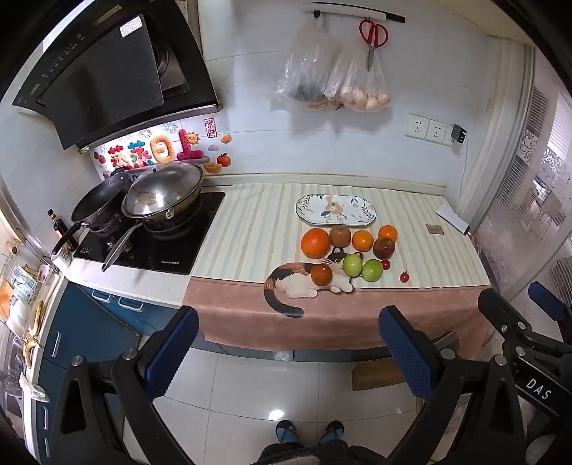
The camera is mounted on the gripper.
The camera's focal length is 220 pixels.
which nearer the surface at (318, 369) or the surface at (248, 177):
The surface at (248, 177).
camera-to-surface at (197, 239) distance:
26.8 inches.
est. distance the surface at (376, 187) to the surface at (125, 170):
47.5 inches.
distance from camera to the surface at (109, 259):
16.9 inches.
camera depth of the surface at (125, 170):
33.4 inches.
